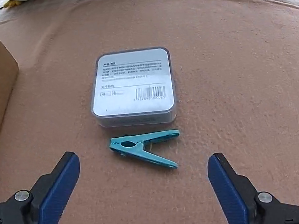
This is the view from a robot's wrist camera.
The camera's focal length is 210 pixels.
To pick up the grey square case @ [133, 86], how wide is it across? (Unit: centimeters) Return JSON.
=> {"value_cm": 6.9}
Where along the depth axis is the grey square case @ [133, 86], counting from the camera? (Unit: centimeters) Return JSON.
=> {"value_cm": 16.8}
